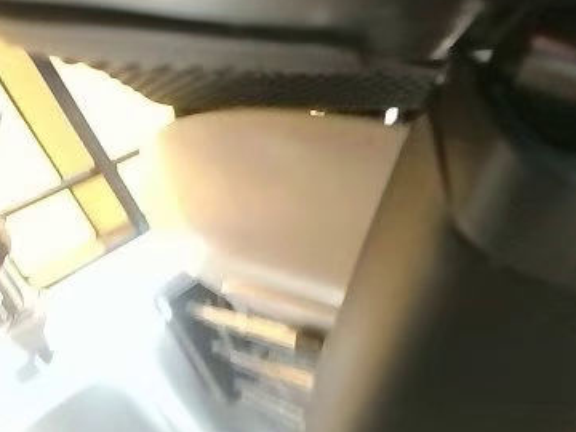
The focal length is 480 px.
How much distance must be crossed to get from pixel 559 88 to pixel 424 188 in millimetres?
19

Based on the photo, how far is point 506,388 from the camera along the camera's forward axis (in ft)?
0.208

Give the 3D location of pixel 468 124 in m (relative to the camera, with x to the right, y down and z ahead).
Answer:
(0.021, -0.011, 0.055)

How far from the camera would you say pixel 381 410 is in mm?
69

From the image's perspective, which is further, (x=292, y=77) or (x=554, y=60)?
(x=292, y=77)

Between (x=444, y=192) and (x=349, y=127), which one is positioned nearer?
(x=444, y=192)

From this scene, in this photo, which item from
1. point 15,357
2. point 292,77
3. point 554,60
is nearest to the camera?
point 554,60

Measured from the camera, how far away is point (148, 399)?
330mm

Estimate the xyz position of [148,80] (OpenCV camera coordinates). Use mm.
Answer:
(-21, -20, 77)

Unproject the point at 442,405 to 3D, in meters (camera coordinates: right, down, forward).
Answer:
(0.022, 0.027, 0.067)

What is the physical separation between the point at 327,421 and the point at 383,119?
5.3 cm

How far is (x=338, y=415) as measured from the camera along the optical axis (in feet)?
0.244

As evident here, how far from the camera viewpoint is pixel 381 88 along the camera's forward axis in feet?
0.233

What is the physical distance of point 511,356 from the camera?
62 millimetres

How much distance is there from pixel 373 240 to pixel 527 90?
28 millimetres

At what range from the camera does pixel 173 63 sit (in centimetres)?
7.1

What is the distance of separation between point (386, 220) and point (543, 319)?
24 millimetres

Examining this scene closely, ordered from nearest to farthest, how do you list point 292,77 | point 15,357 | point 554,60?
point 554,60, point 292,77, point 15,357

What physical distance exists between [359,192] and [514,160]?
3.4 cm

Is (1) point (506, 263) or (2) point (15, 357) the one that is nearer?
(1) point (506, 263)

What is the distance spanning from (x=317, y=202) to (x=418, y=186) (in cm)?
2.7

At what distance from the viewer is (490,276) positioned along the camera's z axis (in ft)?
0.193

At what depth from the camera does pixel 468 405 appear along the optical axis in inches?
2.60
